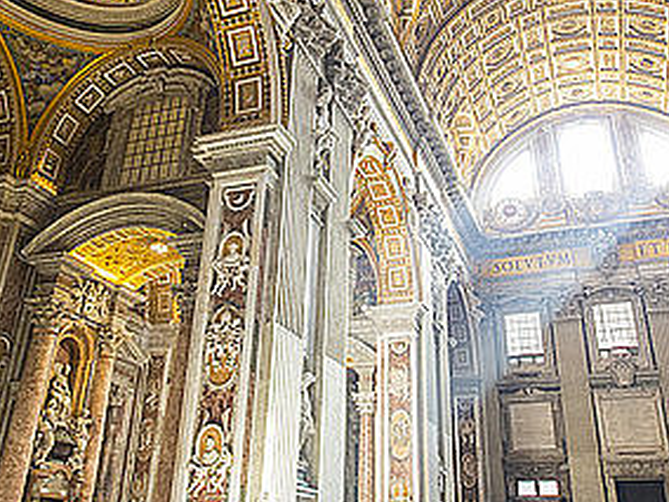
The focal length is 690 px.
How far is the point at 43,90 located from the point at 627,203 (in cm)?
1817

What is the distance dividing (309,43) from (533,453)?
1574 centimetres

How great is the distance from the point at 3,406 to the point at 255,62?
6.59m

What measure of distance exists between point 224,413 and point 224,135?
3.77 metres

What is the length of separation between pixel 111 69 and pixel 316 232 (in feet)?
16.7

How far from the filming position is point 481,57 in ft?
63.7

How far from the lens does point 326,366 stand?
9.63 meters

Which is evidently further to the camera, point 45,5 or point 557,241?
point 557,241

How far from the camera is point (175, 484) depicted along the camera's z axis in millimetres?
8261

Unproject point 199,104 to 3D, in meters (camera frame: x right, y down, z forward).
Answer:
(-2.44, -2.65, 12.26)

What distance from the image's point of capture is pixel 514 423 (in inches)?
862

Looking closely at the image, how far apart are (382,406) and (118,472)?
5.58 m

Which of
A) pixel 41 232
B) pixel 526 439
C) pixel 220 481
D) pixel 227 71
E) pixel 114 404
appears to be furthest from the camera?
pixel 526 439

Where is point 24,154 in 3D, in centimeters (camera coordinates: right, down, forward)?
(-533, -169, 1184)

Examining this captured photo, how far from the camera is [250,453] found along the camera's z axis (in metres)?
8.00

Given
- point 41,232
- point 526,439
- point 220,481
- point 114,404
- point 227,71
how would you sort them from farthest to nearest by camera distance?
1. point 526,439
2. point 114,404
3. point 41,232
4. point 227,71
5. point 220,481

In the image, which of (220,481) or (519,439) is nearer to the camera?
(220,481)

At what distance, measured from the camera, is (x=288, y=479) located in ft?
27.0

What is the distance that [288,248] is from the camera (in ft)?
29.5

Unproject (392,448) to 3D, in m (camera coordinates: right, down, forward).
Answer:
(1.21, 4.08, 14.79)

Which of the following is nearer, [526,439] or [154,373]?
[154,373]

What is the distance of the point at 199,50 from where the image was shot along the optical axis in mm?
11524

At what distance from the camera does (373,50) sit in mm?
13498
